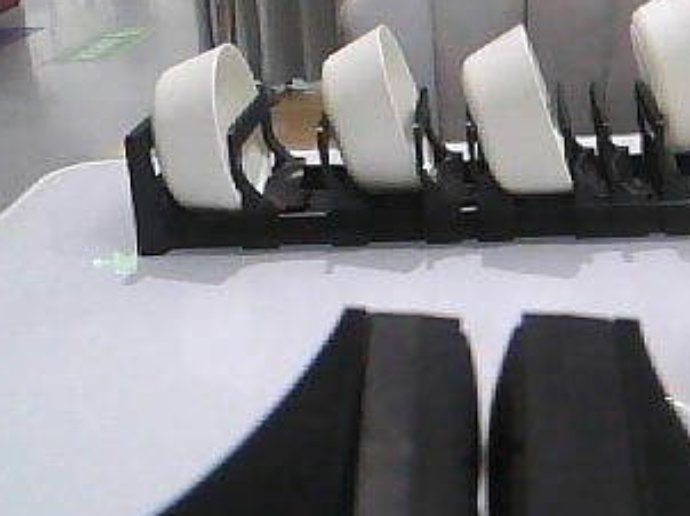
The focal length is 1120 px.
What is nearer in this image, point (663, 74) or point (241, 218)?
point (663, 74)

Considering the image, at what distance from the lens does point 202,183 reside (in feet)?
2.412

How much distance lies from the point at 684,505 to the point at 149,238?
2.198 ft

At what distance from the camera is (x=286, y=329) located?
63.2cm

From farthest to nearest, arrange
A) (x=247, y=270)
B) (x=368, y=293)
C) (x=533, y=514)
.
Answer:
1. (x=247, y=270)
2. (x=368, y=293)
3. (x=533, y=514)

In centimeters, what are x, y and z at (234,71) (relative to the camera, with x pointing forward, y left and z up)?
(76.9, 7.5, 12.7)

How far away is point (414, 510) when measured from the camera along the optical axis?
0.097 metres

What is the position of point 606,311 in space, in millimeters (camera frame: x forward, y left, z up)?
(613, -144, -30)

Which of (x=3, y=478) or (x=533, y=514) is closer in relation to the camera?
(x=533, y=514)

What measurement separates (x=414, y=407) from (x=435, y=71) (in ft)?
4.771

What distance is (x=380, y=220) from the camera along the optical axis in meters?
0.722

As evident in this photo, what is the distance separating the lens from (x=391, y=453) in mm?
103

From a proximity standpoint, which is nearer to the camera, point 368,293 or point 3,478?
point 3,478

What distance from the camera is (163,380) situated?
59.4cm

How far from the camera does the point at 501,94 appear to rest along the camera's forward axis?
0.692 meters

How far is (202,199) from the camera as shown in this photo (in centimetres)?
74.1

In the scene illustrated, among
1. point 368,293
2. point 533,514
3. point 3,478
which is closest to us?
point 533,514

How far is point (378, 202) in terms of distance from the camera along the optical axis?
2.415 ft

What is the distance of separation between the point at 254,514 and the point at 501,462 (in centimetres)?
2.7

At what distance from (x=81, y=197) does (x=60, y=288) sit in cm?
17.1

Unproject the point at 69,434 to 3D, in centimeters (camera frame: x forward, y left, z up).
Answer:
(55.3, 12.5, -8.0)

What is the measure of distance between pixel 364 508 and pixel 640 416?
0.031 metres

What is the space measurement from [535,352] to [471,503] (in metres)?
0.025
